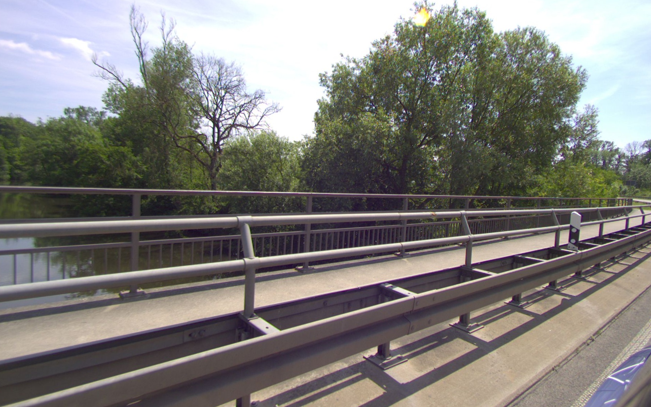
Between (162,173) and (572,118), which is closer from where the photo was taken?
(572,118)

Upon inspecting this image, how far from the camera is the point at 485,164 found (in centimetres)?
1720

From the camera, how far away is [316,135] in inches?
696

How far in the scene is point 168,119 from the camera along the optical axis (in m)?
48.4

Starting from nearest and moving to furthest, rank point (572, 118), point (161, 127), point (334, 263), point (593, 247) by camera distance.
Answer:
point (593, 247) → point (572, 118) → point (334, 263) → point (161, 127)

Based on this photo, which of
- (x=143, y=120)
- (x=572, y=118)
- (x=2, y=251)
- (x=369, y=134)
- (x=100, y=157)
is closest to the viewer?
(x=2, y=251)

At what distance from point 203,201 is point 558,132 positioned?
39.3 meters

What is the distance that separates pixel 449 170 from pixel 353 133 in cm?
613

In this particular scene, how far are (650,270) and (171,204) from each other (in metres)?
63.9

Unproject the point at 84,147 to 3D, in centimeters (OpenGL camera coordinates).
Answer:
(-3694, 832, -5574)

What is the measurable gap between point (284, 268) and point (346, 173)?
597 inches

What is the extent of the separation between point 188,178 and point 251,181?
26769mm

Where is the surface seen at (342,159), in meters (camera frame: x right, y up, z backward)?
(1.02, 2.41, -20.84)

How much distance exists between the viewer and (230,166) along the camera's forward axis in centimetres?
2613

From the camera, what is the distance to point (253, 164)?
2621cm

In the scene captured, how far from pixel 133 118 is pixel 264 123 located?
16020 mm

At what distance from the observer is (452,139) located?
17.4m

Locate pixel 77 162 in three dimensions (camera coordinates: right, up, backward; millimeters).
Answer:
(-38632, 6189, -56669)

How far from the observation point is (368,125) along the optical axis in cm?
1703

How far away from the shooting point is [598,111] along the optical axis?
768 inches

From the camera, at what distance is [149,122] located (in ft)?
161

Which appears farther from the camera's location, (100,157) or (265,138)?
(100,157)

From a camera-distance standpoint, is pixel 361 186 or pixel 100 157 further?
pixel 100 157
